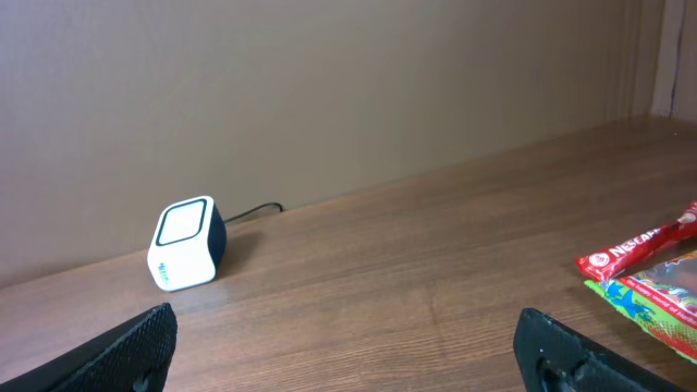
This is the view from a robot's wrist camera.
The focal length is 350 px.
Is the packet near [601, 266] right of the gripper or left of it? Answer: right
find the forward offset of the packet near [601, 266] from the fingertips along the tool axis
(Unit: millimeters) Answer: 190
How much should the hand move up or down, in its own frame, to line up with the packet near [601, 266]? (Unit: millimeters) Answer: down: 118
